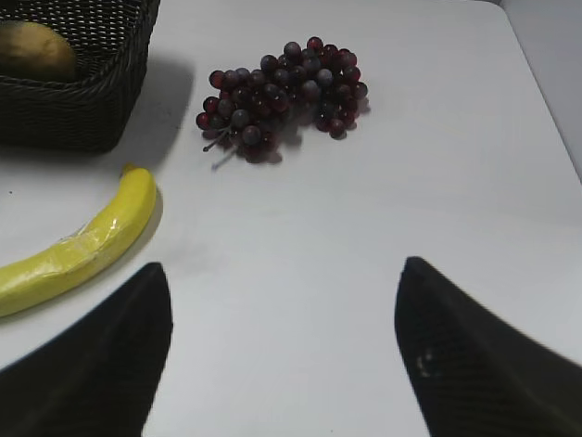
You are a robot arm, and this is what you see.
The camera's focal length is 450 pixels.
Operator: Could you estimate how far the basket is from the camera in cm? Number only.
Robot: 38.9
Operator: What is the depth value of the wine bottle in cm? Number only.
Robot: Not visible.
